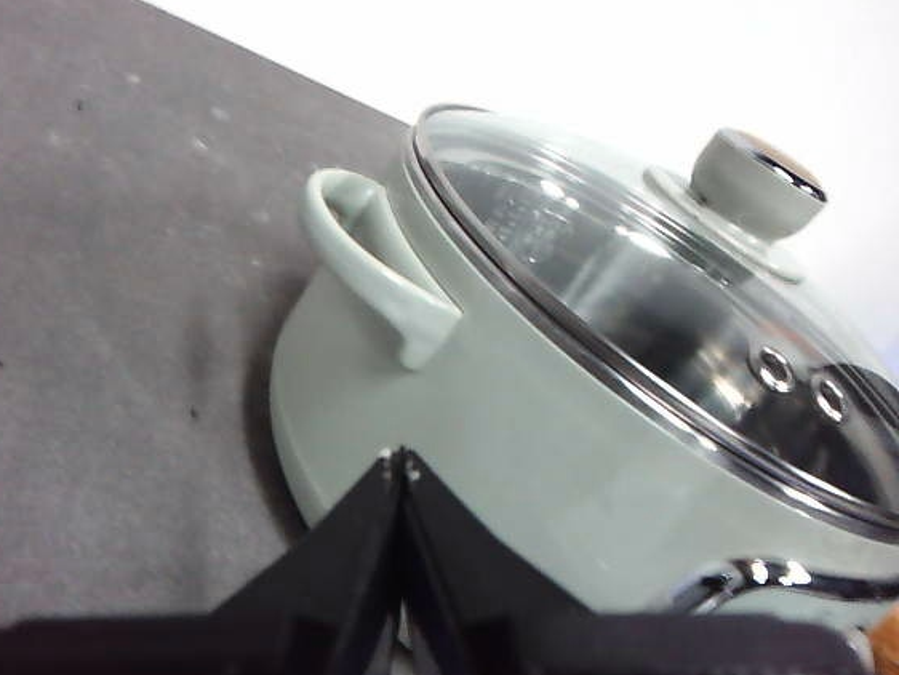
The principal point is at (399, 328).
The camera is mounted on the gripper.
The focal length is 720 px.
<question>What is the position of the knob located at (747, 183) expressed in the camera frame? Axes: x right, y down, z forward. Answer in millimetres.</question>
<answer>(119, -50, 249)</answer>
